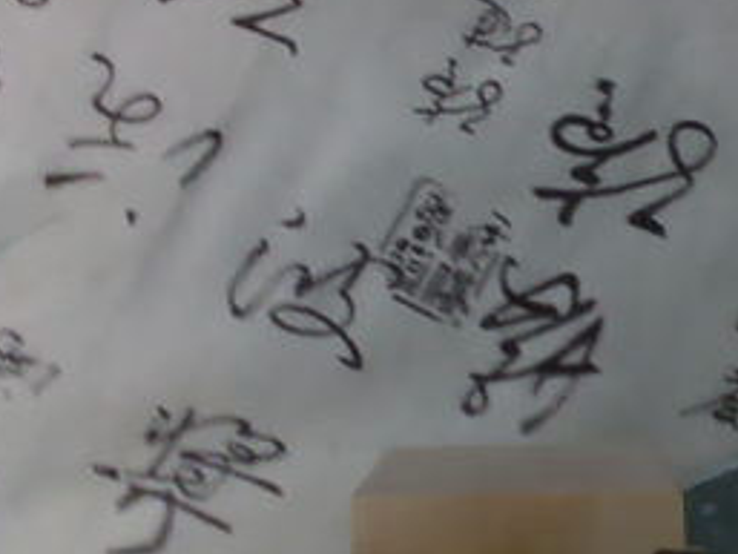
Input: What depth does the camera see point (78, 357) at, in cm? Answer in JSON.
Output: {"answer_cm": 33.5}
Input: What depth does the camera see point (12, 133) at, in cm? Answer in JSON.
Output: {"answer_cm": 33.5}
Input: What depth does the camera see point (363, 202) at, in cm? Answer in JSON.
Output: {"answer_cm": 32.5}
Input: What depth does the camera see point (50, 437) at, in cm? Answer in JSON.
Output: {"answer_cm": 33.6}
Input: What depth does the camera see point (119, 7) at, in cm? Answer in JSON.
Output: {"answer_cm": 33.1}
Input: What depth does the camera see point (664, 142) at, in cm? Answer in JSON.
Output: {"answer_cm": 31.5}
